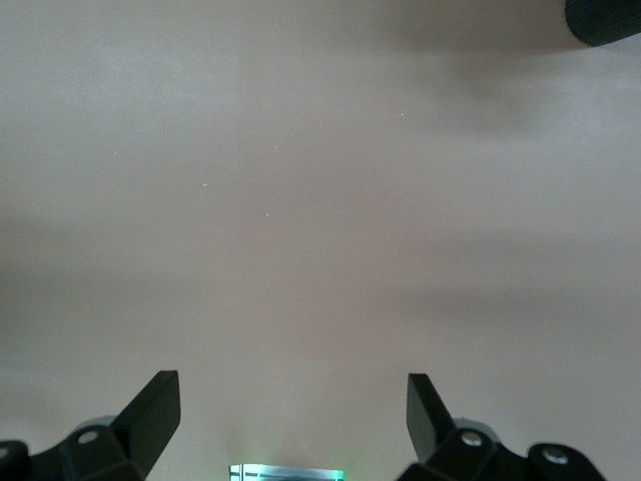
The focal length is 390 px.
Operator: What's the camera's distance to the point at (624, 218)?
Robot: The camera is 0.534 m from the point at (624, 218).
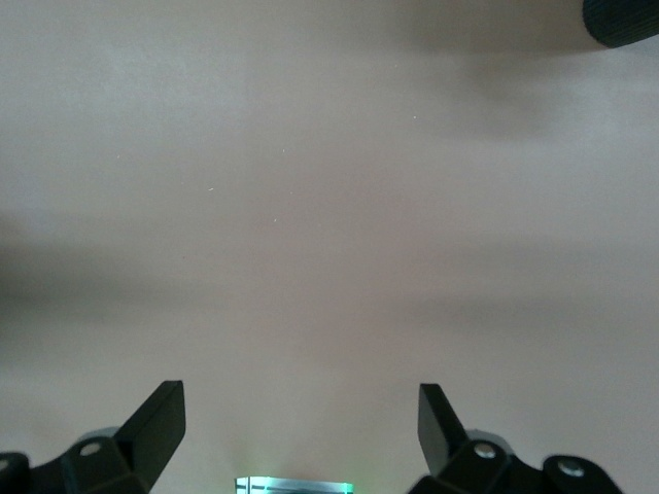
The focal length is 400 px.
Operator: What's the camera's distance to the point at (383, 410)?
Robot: The camera is 0.615 m from the point at (383, 410).
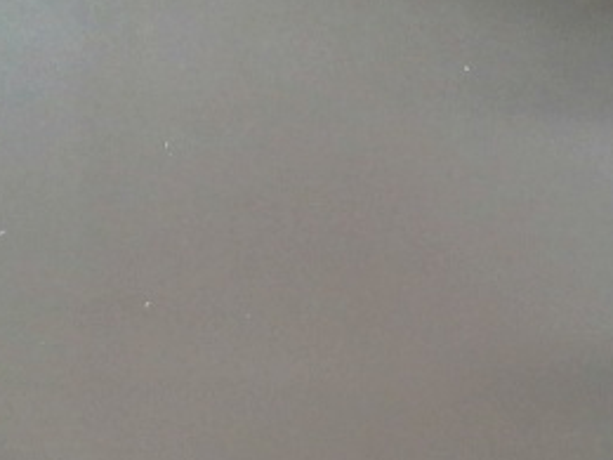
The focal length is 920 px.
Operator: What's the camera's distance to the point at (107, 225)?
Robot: The camera is 0.538 m from the point at (107, 225).
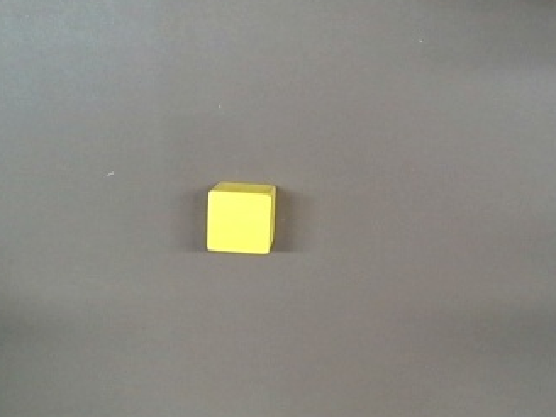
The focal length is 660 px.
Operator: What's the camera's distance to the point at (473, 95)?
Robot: The camera is 0.537 m from the point at (473, 95).
